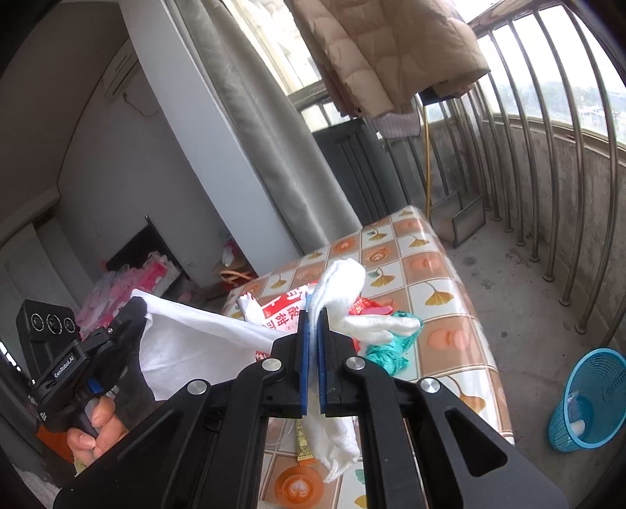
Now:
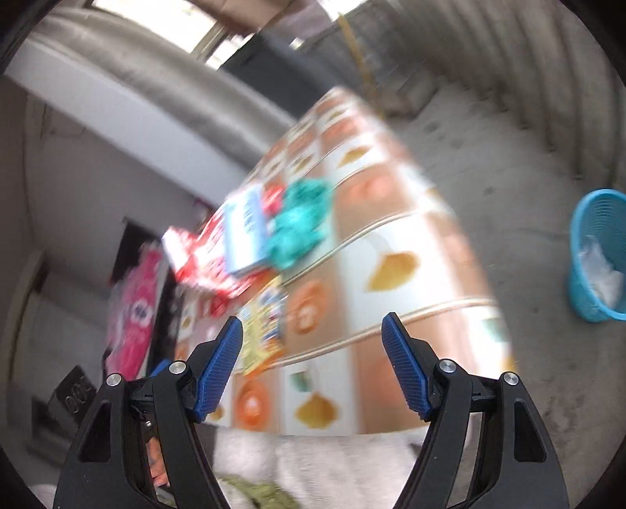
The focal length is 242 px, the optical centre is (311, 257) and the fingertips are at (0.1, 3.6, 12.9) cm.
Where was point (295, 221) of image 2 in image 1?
[394, 349]
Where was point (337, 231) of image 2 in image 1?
[421, 365]
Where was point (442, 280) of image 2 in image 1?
[495, 420]
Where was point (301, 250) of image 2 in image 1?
[394, 372]
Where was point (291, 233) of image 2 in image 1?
[391, 357]
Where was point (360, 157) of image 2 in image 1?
[445, 303]
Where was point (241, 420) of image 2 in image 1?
[280, 496]
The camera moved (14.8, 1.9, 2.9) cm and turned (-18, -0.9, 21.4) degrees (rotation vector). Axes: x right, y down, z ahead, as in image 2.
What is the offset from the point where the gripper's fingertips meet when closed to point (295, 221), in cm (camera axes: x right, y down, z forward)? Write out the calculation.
In image 1: (394, 349)
Lens distortion: too large to triangulate
Estimated depth ~ 26.8 cm
Right of the camera = (x - centre x) * depth / focal length = (295 - 311) * 26.8 / 242 = -1.8 cm
Down from the camera = (y - centre y) * depth / focal length = (221 - 257) * 26.8 / 242 = -4.0 cm
Offset = (right, down, depth) - fingertips = (-1.8, -4.0, 26.8) - (0.1, 3.6, 12.9) = (-1.9, -7.6, 13.9) cm
Would closing now pinch that exact spot? no
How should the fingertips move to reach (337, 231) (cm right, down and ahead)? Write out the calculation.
In image 1: (421, 365)
Lens distortion: too large to triangulate
Estimated depth ~ 26.1 cm
Right of the camera = (x - centre x) * depth / focal length = (337 - 311) * 26.1 / 242 = 2.8 cm
Down from the camera = (y - centre y) * depth / focal length = (231 - 257) * 26.1 / 242 = -2.8 cm
Offset = (right, down, depth) - fingertips = (2.8, -2.8, 26.1) - (0.1, 3.6, 12.9) = (2.7, -6.4, 13.2) cm
Would closing now pinch that exact spot? no
